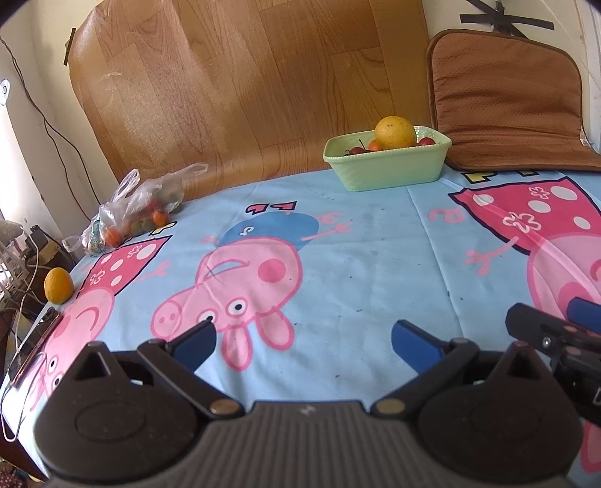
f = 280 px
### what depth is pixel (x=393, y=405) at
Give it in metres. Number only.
0.060

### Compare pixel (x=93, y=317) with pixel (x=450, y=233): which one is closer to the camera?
pixel (x=450, y=233)

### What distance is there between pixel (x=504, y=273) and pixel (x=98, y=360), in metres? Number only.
0.250

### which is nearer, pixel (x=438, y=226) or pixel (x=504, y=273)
pixel (x=504, y=273)

